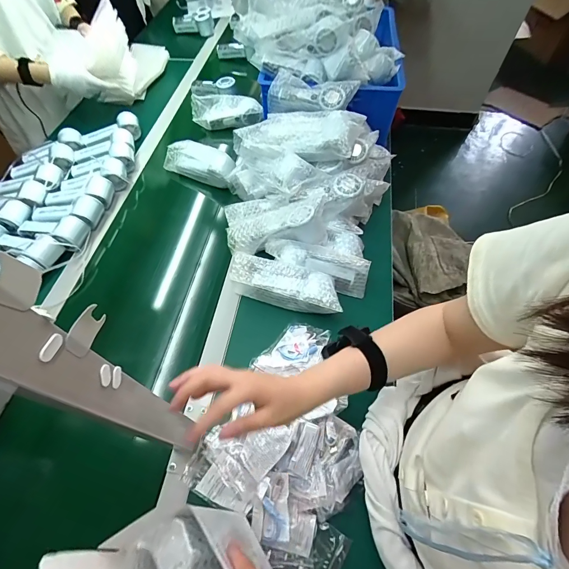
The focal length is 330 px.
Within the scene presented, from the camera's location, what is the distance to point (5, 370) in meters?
0.17

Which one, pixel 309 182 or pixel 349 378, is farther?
pixel 309 182

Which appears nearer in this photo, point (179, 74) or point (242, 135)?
point (242, 135)

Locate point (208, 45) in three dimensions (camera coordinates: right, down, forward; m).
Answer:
(-0.259, -0.812, 1.109)

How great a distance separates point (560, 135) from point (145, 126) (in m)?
2.18

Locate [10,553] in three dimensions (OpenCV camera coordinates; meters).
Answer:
(-0.449, 0.441, 0.535)

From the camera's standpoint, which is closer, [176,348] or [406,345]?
[406,345]

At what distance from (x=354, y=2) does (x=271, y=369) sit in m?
0.98

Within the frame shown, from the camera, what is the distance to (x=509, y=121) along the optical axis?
201.7cm

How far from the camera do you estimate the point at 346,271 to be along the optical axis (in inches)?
24.02

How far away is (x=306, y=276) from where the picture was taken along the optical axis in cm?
59.8

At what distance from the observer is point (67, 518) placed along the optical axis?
1.976ft

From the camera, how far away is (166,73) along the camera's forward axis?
1140mm

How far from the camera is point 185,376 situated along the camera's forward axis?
0.33m

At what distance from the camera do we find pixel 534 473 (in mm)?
204

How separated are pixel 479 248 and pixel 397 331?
138mm

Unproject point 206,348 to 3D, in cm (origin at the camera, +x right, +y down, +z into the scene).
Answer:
(-15.3, 12.4, 64.0)

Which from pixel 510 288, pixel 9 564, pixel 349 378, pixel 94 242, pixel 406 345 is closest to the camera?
pixel 510 288

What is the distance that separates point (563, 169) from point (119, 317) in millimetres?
2252

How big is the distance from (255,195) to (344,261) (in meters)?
0.28

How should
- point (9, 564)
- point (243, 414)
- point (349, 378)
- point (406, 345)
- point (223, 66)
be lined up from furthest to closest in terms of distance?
point (223, 66), point (9, 564), point (406, 345), point (349, 378), point (243, 414)

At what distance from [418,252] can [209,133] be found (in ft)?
2.42

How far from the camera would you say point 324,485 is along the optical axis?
45.0 cm
